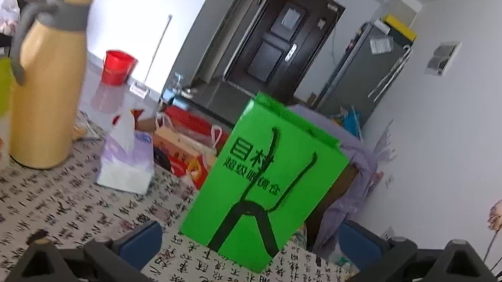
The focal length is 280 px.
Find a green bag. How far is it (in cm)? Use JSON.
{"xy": [278, 164], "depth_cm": 42.4}
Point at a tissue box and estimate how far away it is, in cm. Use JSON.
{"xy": [127, 154], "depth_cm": 47.6}
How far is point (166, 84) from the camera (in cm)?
277.2
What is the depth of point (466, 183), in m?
1.070
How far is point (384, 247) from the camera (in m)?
0.097
